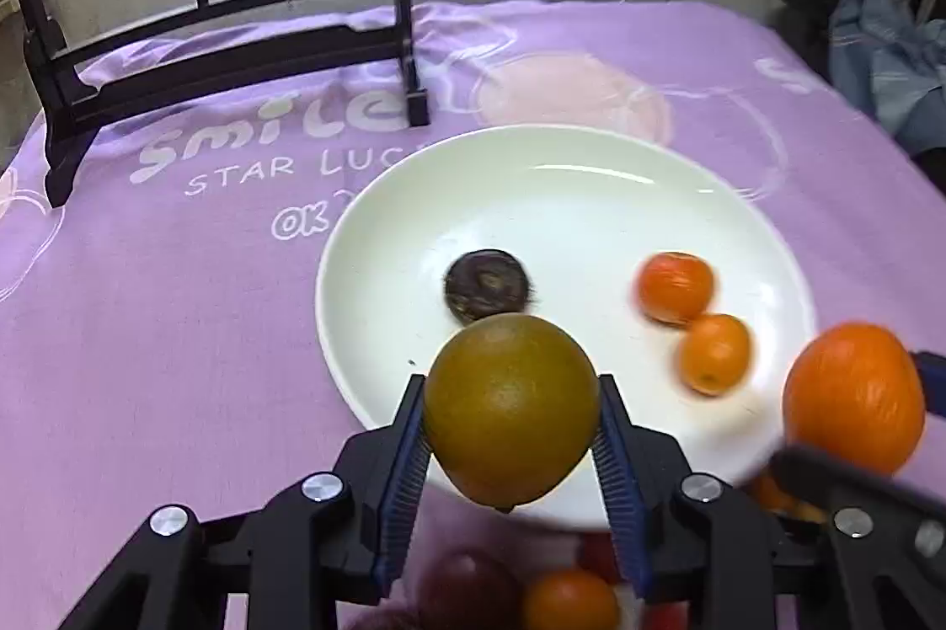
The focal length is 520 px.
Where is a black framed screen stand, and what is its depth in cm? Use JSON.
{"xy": [75, 117], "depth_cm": 34.7}
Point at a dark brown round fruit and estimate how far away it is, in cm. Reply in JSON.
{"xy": [486, 284], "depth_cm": 25.2}
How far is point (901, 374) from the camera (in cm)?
10.4
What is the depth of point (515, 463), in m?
0.094
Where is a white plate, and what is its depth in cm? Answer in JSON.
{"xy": [580, 205], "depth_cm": 32.4}
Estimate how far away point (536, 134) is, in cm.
33.7
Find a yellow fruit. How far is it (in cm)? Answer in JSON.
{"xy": [510, 391], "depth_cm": 9.5}
